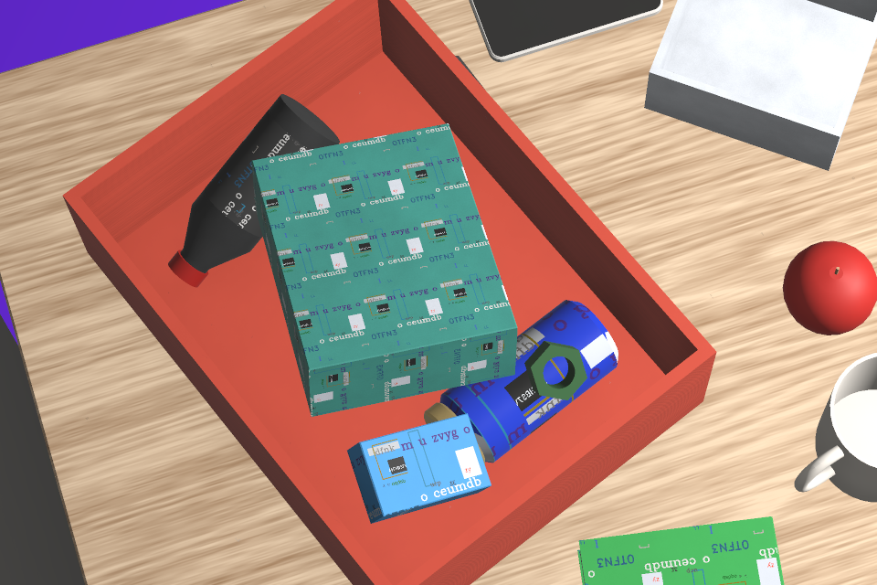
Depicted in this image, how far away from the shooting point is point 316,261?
5.698ft

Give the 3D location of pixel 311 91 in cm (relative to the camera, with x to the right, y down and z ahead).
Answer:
(-10.2, -16.1, 194.4)

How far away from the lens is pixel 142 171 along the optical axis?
1848mm

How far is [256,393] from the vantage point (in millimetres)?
1877

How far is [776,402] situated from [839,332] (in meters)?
0.073

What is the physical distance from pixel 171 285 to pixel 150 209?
0.063 metres

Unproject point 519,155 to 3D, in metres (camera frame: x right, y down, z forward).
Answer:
(0.061, -0.103, 1.831)

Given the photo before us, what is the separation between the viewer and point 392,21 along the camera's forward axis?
1893 millimetres

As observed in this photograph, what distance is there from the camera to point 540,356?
1.786 m

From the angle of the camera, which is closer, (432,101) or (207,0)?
(432,101)

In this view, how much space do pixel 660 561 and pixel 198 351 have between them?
1.233 feet

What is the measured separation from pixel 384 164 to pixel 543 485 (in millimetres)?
268

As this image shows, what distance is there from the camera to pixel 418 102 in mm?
1959

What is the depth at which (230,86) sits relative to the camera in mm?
1839

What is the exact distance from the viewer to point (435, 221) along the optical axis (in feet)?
5.773

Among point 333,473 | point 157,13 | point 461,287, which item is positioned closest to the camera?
point 461,287

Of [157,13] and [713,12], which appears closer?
[713,12]

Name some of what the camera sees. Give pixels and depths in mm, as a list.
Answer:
- box [418,468]: 1750 mm
